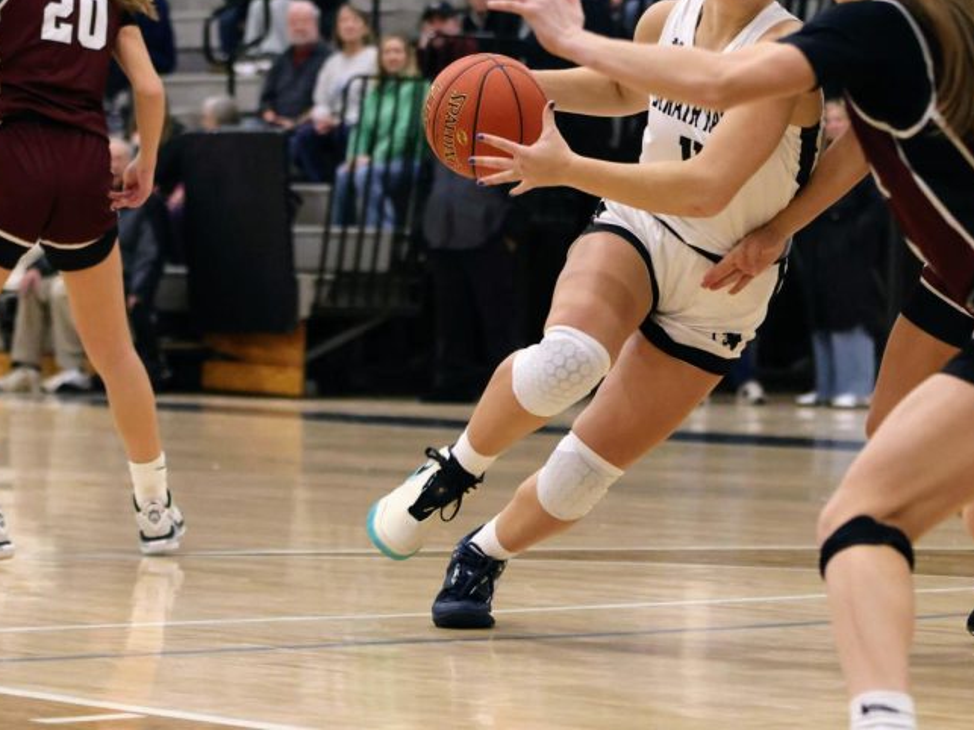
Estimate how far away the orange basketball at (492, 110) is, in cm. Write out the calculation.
Opposite edges: (426, 140), (535, 77)
Actual size ≈ 24.8 cm
Apparent size = √((535 − 426)² + (140 − 77)²) = 126 px
Focal length ≈ 2630 px
Depth = focal length × actual size / apparent size = 2630 × 24.8 / 126 = 517.7 cm
